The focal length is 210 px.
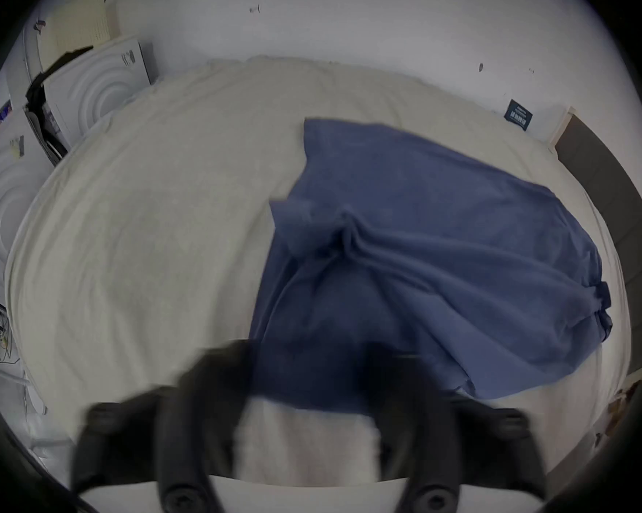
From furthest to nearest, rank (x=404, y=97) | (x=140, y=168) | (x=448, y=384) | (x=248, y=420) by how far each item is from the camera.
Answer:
(x=404, y=97) → (x=140, y=168) → (x=448, y=384) → (x=248, y=420)

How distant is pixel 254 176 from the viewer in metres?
0.18

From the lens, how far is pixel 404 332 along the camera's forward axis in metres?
0.15

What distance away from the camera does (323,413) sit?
4.71 inches

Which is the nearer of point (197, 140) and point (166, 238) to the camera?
point (166, 238)

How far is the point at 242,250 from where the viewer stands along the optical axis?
0.14 metres

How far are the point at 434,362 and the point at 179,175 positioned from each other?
0.30m

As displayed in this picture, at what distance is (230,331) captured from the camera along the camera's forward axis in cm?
11.8

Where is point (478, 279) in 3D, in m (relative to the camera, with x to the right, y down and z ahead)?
(0.158, 0.024, 0.169)

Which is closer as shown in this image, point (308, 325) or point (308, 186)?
point (308, 325)

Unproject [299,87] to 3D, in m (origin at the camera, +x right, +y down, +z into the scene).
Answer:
(-0.036, -0.323, 0.310)

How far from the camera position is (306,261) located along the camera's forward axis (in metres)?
0.16

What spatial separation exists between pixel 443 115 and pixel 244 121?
38.8 cm

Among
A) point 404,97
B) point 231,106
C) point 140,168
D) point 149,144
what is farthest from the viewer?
point 404,97

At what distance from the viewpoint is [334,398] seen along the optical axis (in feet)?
0.41

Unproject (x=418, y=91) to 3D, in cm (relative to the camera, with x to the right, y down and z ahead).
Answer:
(27.5, -44.9, 40.9)

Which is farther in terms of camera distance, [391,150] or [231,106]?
[231,106]

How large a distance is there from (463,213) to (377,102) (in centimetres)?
25.5

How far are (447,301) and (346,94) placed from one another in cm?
36.6

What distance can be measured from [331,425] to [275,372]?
0.185 ft

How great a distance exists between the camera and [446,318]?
0.477 ft

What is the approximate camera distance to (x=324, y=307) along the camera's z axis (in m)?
0.15
